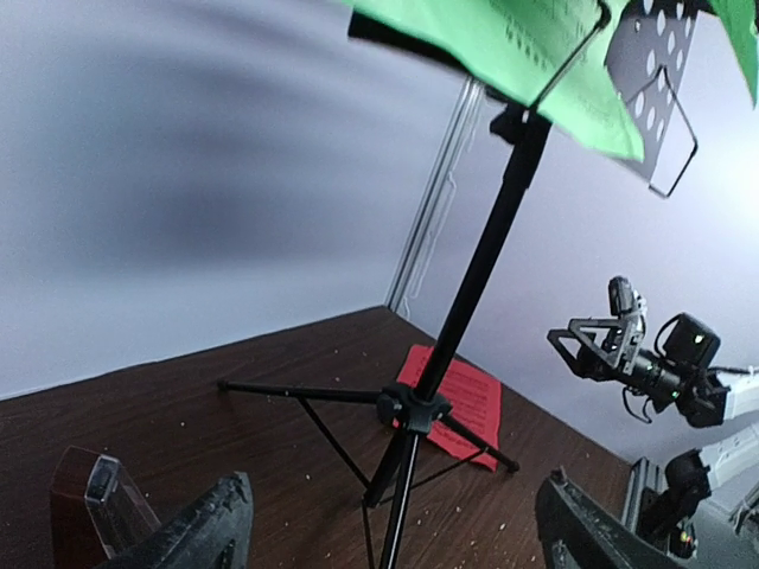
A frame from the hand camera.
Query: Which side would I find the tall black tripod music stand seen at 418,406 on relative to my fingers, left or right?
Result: Looks like right.
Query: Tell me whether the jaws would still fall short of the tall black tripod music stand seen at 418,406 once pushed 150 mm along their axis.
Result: Yes
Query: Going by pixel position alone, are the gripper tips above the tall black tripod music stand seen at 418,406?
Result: No.
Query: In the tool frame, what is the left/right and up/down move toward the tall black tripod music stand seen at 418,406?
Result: The gripper should go 20 mm right and 149 mm down.
